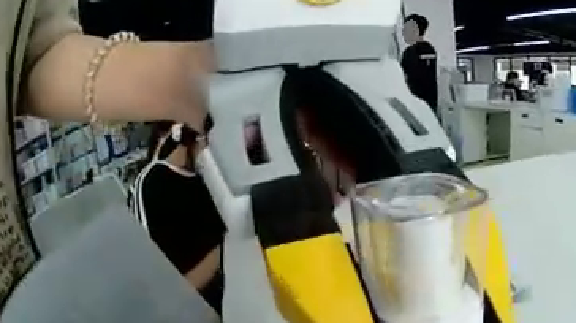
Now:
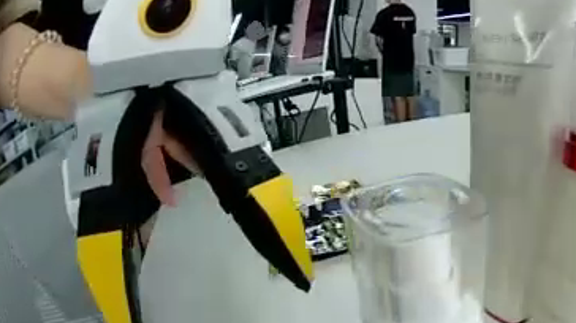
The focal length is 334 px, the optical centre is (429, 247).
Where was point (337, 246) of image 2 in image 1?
hidden
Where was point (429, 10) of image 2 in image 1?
[448, 46]
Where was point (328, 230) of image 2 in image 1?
hidden
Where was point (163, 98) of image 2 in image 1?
moved
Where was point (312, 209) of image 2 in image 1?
hidden
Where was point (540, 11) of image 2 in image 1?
out of view
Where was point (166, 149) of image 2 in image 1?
moved
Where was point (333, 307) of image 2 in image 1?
out of view
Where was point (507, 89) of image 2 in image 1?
out of view
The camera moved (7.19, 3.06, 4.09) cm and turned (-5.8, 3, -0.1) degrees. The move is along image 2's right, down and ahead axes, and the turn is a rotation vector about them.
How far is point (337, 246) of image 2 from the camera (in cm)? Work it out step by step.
Match in image 1: hidden, so can't triangulate
Estimated depth ≈ 27.8 cm
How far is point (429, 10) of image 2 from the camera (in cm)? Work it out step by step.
Match in image 1: (448, 46)
Lens distortion: too large to triangulate
Estimated depth ≈ 394.0 cm
